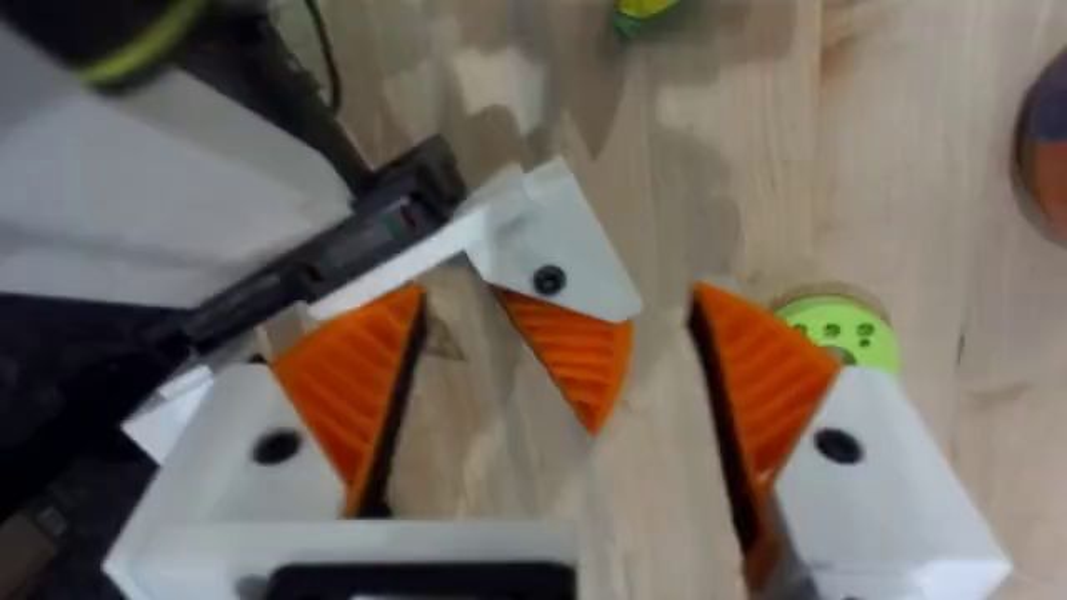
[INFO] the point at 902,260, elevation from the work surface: 0.0cm
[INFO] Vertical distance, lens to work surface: 35.8cm
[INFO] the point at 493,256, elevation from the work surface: 17.9cm
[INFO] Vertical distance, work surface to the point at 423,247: 19.3cm
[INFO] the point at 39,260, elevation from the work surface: 24.8cm
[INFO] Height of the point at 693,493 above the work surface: 0.0cm
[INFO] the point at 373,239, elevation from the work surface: 19.5cm
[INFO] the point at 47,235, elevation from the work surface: 25.1cm
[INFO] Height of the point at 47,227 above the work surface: 25.1cm
